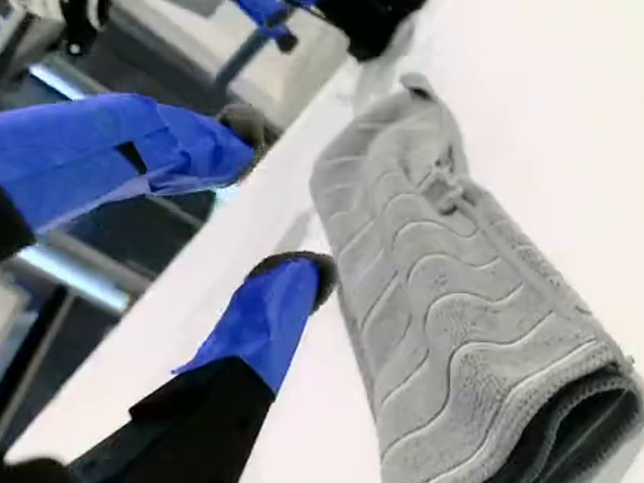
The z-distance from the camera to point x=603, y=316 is 8.4 inches.
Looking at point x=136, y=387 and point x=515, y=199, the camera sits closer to point x=515, y=199.
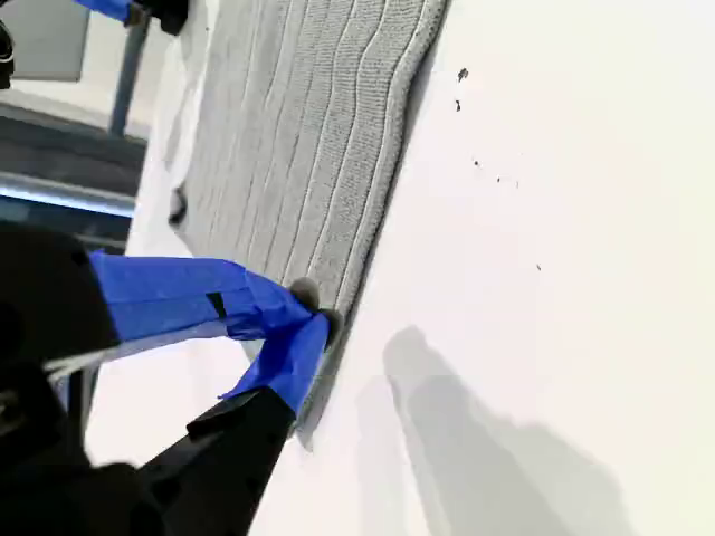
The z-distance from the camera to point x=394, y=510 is 5.9 inches.
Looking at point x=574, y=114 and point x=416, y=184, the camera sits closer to point x=574, y=114.
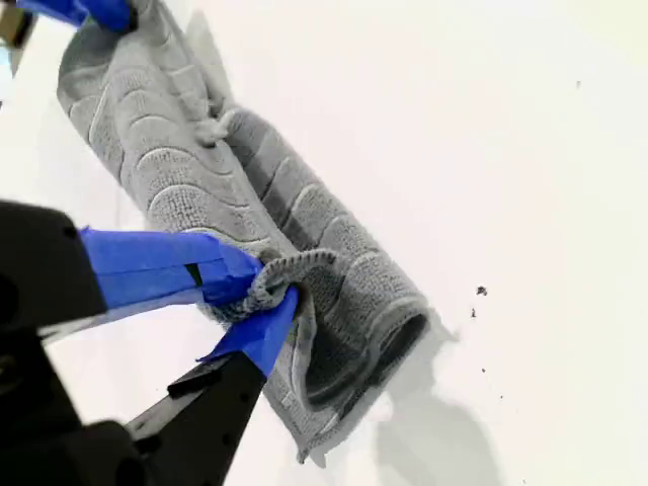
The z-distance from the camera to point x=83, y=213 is 16.2 inches.
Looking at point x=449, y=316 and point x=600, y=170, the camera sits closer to point x=600, y=170.
